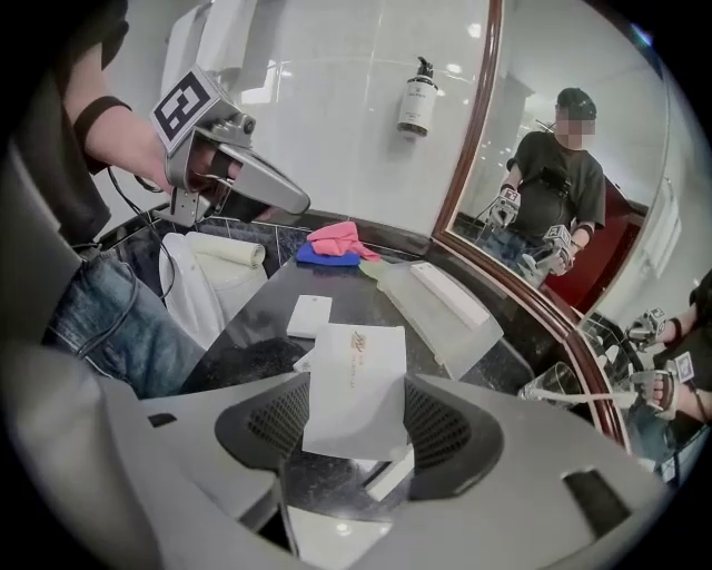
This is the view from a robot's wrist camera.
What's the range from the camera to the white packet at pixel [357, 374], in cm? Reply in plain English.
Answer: From the viewpoint of this photo, the white packet at pixel [357, 374] is 10.7 centimetres away.
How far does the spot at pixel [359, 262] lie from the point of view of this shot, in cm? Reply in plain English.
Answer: Measured from the camera, the spot at pixel [359, 262] is 41.4 centimetres away.
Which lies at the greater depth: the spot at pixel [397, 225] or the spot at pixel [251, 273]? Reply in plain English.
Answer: Checking the spot at pixel [397, 225] against the spot at pixel [251, 273], the farther from the camera turns out to be the spot at pixel [251, 273].
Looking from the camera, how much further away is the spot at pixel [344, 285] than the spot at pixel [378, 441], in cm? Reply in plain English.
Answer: The spot at pixel [344, 285] is farther from the camera than the spot at pixel [378, 441] by 27.4 centimetres.
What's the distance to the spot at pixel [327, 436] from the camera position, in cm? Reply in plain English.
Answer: The camera is separated from the spot at pixel [327, 436] by 9.1 centimetres.
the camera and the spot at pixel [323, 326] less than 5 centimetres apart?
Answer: no
